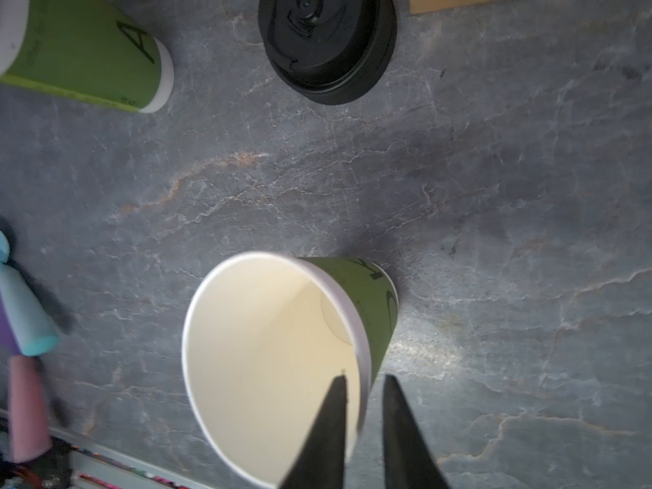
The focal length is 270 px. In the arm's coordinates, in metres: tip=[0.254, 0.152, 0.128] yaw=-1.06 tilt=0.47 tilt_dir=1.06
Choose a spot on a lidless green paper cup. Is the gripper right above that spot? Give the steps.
Lidless green paper cup: pixel (67, 48)
Going straight down, the gripper lands at: (380, 345)
Error right in the picture ~ -0.196 m
Error up in the picture ~ 0.151 m
Picture right, in the arm's axes = (cos(yaw), sin(yaw)) = (cos(-1.06), sin(-1.06)) = (0.489, -0.872)
Picture up, in the arm's axes = (-sin(yaw), cos(yaw)) = (0.872, 0.489)
Move = error right * picture right + error up * picture up = -0.196 * (0.489, -0.872) + 0.151 * (0.872, 0.489) = (0.036, 0.245) m
Target = tip + move = (0.254, 0.152) + (0.036, 0.245) = (0.290, 0.397) m
Distance to move = sqrt(0.036**2 + 0.245**2) = 0.248 m
Lined up (within 0.02 m)? 0.248 >= 0.02, so no
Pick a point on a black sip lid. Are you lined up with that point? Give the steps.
Black sip lid: pixel (328, 39)
Going straight down, the gripper lands at: (380, 345)
Error right in the picture ~ -0.041 m
Error up in the picture ~ 0.156 m
Picture right, in the arm's axes = (cos(yaw), sin(yaw)) = (cos(-1.06), sin(-1.06)) = (0.489, -0.872)
Picture up, in the arm's axes = (-sin(yaw), cos(yaw)) = (0.872, 0.489)
Move = error right * picture right + error up * picture up = -0.041 * (0.489, -0.872) + 0.156 * (0.872, 0.489) = (0.116, 0.112) m
Target = tip + move = (0.254, 0.152) + (0.116, 0.112) = (0.370, 0.264) m
Distance to move = sqrt(0.116**2 + 0.112**2) = 0.161 m
Lined up (within 0.02 m)? 0.161 >= 0.02, so no
